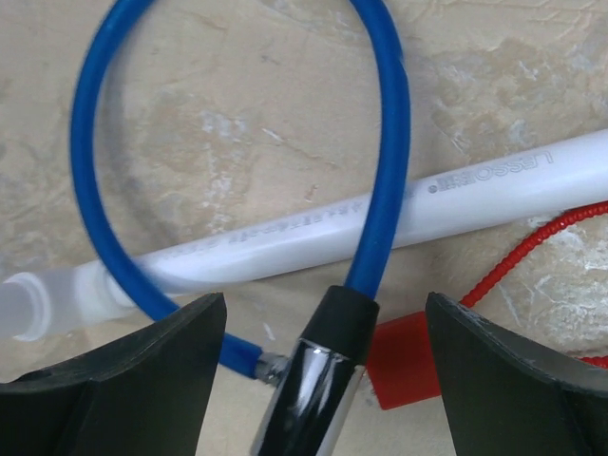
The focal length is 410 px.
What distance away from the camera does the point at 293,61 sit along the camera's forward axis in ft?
0.671

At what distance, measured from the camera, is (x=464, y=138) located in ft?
0.575

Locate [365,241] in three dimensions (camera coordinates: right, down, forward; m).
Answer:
(0.022, 0.005, 0.147)

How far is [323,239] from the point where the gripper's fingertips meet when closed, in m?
0.033

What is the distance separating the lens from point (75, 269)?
0.219 metres

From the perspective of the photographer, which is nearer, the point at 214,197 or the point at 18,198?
the point at 214,197

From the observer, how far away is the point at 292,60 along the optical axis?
205 mm

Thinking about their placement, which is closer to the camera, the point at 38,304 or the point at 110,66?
the point at 38,304

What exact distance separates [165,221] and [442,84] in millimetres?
159

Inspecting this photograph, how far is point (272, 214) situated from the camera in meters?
0.209

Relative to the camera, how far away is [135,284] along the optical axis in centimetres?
19.3

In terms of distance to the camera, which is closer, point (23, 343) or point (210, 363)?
point (210, 363)

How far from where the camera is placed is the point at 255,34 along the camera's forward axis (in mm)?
212

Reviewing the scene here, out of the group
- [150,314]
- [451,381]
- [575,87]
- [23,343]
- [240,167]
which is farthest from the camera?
[23,343]

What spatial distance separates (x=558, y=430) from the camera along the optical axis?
0.199 feet

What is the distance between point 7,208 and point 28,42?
0.107 metres

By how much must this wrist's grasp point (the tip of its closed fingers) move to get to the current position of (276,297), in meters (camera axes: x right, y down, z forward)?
(-0.020, 0.007, 0.060)

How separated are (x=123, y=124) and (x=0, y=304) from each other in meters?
0.113

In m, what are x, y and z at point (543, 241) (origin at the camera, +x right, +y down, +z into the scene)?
(0.099, 0.006, 0.164)

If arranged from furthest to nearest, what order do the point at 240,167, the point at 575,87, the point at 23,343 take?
1. the point at 23,343
2. the point at 240,167
3. the point at 575,87

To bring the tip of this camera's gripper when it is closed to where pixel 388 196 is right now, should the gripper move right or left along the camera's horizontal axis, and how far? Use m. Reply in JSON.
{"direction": "right", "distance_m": 0.024}

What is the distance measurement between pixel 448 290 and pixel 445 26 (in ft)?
0.381

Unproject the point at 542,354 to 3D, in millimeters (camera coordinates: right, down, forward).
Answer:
(51, 27, 85)

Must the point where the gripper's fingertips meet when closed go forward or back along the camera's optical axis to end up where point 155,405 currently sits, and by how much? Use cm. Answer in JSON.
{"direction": "back", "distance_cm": 5.7}

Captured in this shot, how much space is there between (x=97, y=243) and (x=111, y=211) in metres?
0.047

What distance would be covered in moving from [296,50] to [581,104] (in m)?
0.129

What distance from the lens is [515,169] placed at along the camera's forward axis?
0.143m
